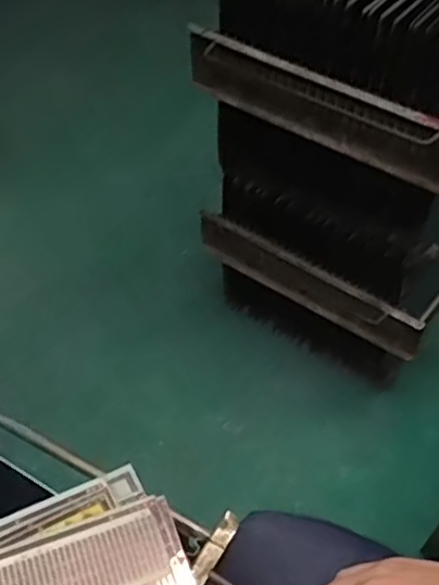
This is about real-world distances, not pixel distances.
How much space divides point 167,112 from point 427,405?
803 millimetres

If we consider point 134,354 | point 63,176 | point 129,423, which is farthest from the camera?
point 63,176

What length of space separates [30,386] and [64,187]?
59.2cm

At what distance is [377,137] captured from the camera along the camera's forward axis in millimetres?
808

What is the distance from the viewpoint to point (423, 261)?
0.965m

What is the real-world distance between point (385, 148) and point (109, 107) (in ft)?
2.841

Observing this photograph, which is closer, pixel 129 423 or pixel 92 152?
pixel 129 423

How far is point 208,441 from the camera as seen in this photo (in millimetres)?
1076

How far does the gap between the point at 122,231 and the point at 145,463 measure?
2.179 ft

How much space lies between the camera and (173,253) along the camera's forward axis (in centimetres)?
148.2

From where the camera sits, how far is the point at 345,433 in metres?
1.138

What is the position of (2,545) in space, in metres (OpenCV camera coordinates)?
(-0.163, 0.191, 0.491)

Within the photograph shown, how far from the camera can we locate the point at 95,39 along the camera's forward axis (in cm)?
150.3

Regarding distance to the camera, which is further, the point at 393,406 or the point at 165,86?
the point at 165,86

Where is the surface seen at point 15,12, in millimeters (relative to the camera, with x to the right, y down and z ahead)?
(-432, -589, 1533)

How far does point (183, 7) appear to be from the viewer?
4.573 feet

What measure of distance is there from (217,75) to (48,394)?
57.8 cm

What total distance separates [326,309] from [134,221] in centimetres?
63.5

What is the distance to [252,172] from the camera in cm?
102.8

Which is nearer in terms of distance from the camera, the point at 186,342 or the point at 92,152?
the point at 186,342

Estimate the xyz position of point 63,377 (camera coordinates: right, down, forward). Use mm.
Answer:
(-273, 150, 1176)

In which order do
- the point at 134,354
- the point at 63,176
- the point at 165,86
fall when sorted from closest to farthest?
the point at 134,354 < the point at 165,86 < the point at 63,176

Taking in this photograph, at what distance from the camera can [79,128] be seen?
1570 millimetres
